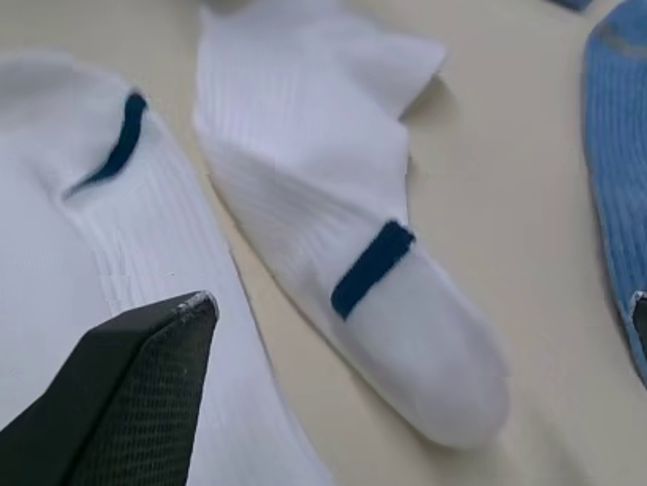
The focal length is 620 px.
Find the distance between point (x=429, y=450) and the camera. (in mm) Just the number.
156
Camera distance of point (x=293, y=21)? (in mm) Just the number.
245
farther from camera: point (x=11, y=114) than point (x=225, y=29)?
no
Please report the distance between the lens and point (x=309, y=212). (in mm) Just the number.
171
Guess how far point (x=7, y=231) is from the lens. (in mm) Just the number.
178
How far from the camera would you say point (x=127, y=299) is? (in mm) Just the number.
170
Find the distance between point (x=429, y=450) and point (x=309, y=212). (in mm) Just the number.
70
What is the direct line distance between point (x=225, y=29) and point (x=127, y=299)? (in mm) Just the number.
119
